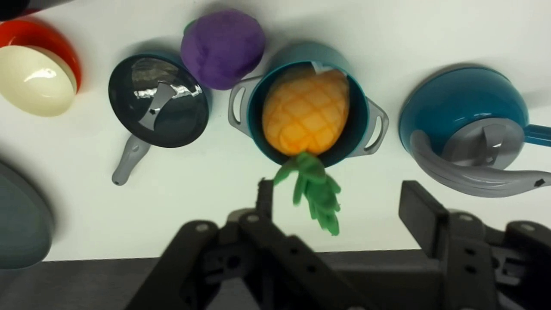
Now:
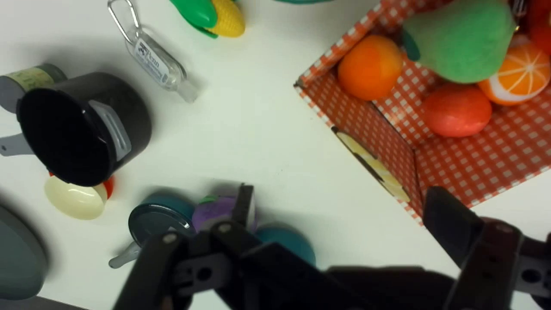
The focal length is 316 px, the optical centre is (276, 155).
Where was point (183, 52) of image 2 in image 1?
out of view
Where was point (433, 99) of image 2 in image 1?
out of view
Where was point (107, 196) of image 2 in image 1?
[77, 81]
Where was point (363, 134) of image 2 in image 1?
out of view
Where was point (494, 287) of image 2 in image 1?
on the gripper
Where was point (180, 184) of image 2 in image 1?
[157, 33]
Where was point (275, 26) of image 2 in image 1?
out of view
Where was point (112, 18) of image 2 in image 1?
out of view
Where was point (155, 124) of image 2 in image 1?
out of view
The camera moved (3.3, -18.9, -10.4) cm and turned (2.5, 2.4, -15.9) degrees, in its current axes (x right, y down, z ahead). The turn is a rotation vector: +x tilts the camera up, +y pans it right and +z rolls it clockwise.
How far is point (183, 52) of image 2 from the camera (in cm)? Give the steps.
Same point in image 1: out of view, so can't triangulate
Estimated depth: about 35.2 cm
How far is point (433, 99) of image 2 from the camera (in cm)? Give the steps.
Same point in image 1: out of view, so can't triangulate
Estimated depth: about 29.4 cm
